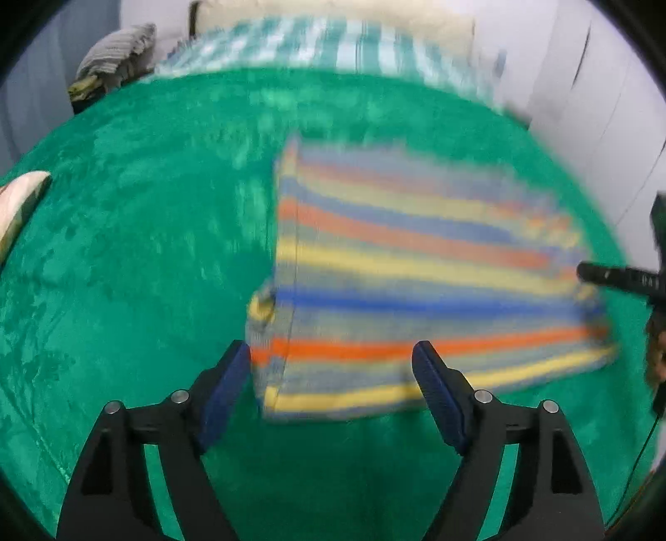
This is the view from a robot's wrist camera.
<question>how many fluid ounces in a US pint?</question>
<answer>A US pint is 16 US fluid ounces.</answer>
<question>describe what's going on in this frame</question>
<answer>A wrist or hand-held camera looks down at a striped cloth lying on a green bedspread, with two dark gripper fingers in the foreground. Another dark gripper-like device reaches in from the right, by the edge of the cloth. Pillows and a checked fabric are at the far end of the bed.</answer>
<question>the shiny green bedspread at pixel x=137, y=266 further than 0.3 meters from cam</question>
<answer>No.</answer>
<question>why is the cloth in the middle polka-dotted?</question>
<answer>It isn't, it's striped.</answer>
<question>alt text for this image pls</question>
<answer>A striped cloth lies on a bed between the view of a two-fingered gripper and a checked fabric in the background.</answer>
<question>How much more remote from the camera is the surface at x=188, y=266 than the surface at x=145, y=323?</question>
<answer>0.028 meters.</answer>
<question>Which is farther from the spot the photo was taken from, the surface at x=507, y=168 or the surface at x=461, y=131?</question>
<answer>The surface at x=461, y=131.</answer>
